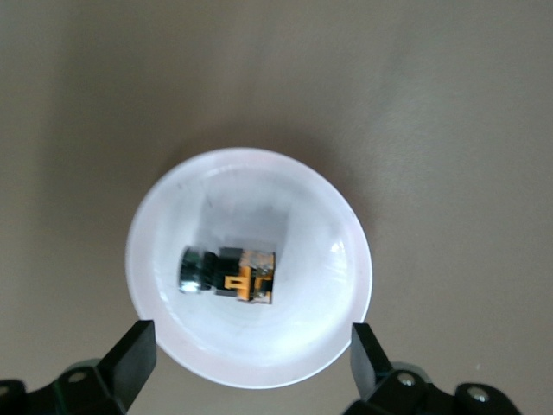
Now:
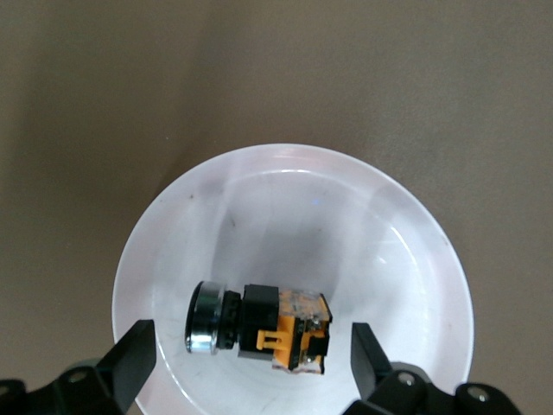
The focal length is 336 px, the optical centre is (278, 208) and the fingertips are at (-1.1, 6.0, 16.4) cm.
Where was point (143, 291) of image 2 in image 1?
[147, 255]
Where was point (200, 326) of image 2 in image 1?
[188, 275]
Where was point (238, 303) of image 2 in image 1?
[212, 259]
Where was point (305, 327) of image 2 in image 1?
[257, 273]
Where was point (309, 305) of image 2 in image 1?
[262, 259]
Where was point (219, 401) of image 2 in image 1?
[207, 330]
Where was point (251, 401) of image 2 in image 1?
[228, 328]
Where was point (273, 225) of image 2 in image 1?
[239, 203]
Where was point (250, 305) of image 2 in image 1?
[221, 260]
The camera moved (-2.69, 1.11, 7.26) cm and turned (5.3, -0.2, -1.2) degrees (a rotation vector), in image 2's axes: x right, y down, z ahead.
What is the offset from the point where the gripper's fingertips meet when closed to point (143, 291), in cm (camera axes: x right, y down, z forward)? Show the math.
Same point in image 1: (147, 255)
Lens distortion: small
Corrected for the turn = (147, 255) rotated by (-5.3, 0.2, 1.2) degrees = (145, 284)
Disparity in y = 284 - 291 = -7 px, too small to triangulate
Estimated depth ≈ 19.0 cm
Right of the camera = (x - centre x) * depth / focal length = (143 - 278) * 19.0 / 336 = -7.6 cm
Down from the camera = (y - centre y) * depth / focal length = (291 - 208) * 19.0 / 336 = 4.7 cm
From the fingertips = (right, down, depth) - fingertips = (-7.6, 4.7, 19.0) - (-1.1, 6.0, 16.4) = (-6.5, -1.3, 2.6) cm
Is that point where the fingertips would close? no
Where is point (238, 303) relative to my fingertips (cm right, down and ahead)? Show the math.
Same point in image 1: (212, 259)
Lens distortion: small
Corrected for the turn = (212, 259) rotated by (-5.3, 0.2, 1.2) degrees = (211, 290)
Disparity in x = 211 - 238 = -27 px
Pixels from centre = 211 - 278 = -67 px
Depth = (focal length * move right - pixels from centre * move ahead) / disparity = (336 * (-2.69) - (-67) * 7.26) / (-27) = (-903.84 - (-486.42)) / (-27) = -417.42 / (-27) = 15.5 cm
Right of the camera = (x - centre x) * depth / focal length = (238 - 278) * 15.5 / 336 = -1.8 cm
Down from the camera = (y - centre y) * depth / focal length = (303 - 208) * 15.5 / 336 = 4.4 cm
From the fingertips = (right, down, depth) - fingertips = (-1.8, 4.4, 15.5) - (-1.1, 6.0, 16.4) = (-0.7, -1.6, -0.9) cm
Is that point where the fingertips would close? maybe
